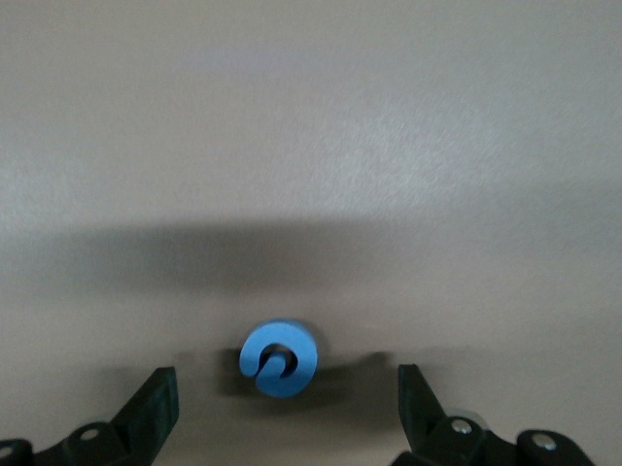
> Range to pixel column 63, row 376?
about 16.4cm
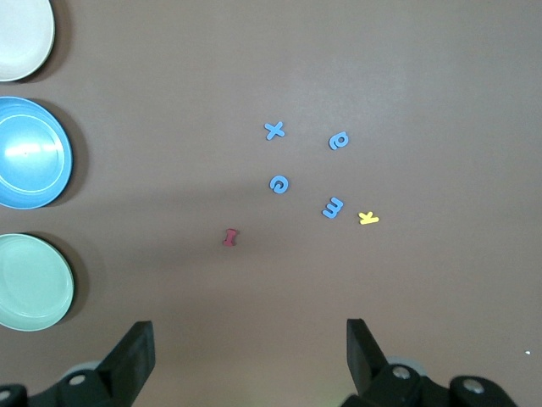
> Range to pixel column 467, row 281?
about 61.5cm
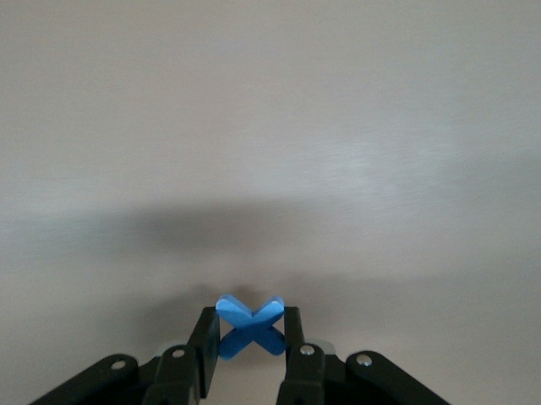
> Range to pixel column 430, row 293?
about 19.6cm
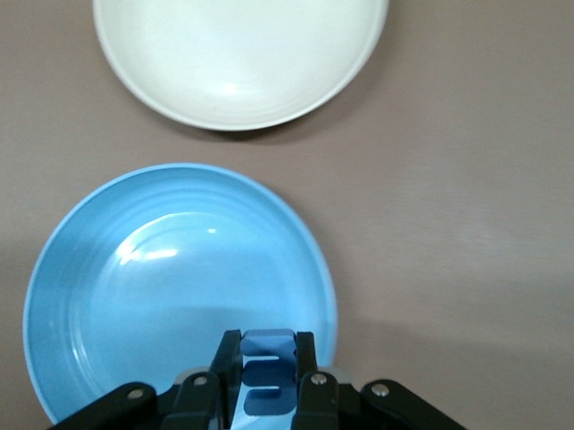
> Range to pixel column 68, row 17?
about 28.4cm
